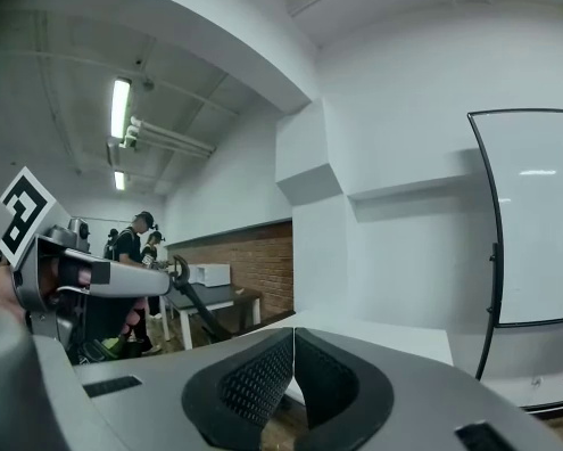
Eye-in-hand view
depth of the spot at (237,158) relative to the spot at (436,117), how much more
Answer:
1447 mm
Check which of the table at (375,333) and the spot at (350,304) is farther from the camera.
Answer:
The spot at (350,304)
Out of the spot at (233,96) and the spot at (411,234), which one is the farther away?
Answer:
The spot at (233,96)
